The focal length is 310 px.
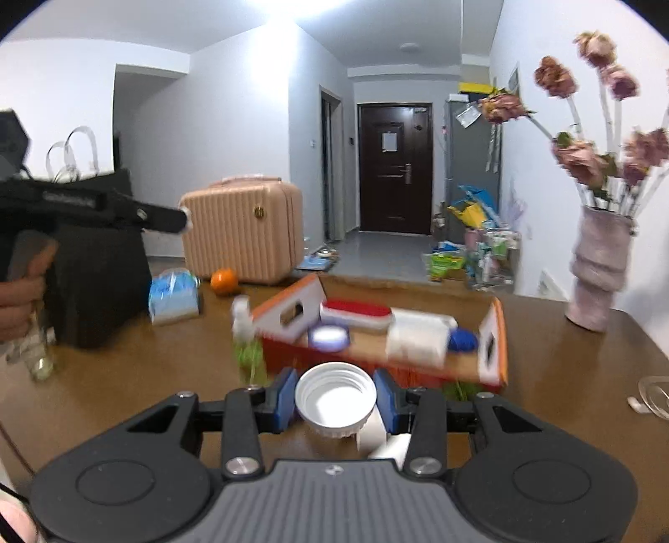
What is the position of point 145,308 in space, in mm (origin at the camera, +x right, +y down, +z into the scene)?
(-429, 18, 606)

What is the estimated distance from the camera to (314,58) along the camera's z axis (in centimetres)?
273.5

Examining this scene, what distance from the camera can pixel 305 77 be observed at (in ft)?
8.652

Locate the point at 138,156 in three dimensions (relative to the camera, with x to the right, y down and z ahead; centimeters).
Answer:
(-260.4, -190.6, 315.9)

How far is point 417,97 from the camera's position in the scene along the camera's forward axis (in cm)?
377.9

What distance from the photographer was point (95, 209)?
0.149 m

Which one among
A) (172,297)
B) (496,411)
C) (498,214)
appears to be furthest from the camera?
(498,214)

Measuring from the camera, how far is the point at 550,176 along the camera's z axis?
1.195 m

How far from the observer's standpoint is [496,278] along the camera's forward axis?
6.370 feet

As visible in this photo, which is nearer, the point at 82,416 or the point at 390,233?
the point at 82,416

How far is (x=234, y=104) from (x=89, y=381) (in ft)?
10.226

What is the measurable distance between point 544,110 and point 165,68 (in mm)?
3500

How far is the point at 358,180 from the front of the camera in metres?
4.617

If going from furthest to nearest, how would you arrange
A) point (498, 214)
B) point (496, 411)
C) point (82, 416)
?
point (498, 214) > point (82, 416) > point (496, 411)

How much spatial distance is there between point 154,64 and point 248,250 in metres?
3.263

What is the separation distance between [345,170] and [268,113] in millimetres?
1803

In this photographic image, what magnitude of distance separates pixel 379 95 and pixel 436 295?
15.363ft

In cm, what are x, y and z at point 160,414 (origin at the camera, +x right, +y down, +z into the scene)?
(-5.0, 3.2, 7.4)

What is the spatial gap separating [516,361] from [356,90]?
4935 millimetres

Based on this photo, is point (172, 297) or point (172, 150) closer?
point (172, 297)

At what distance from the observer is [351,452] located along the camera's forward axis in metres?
0.281

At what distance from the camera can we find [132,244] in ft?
1.863

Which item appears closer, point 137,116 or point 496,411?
point 496,411
